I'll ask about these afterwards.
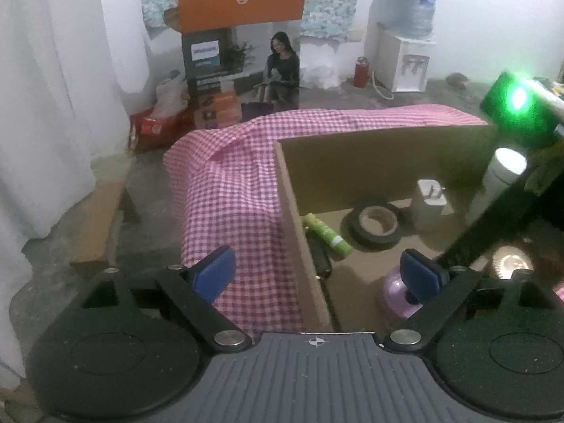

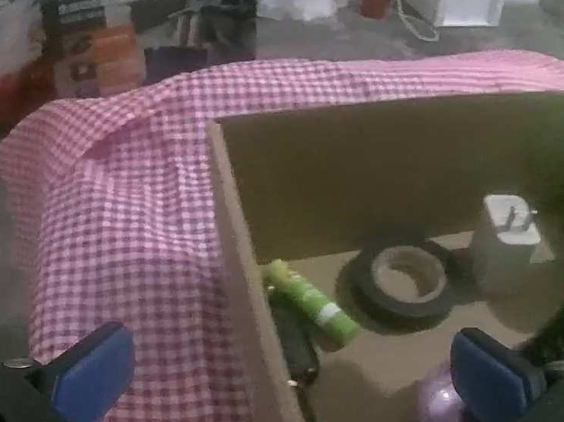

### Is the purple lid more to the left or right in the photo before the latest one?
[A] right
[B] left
A

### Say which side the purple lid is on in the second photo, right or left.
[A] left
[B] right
B

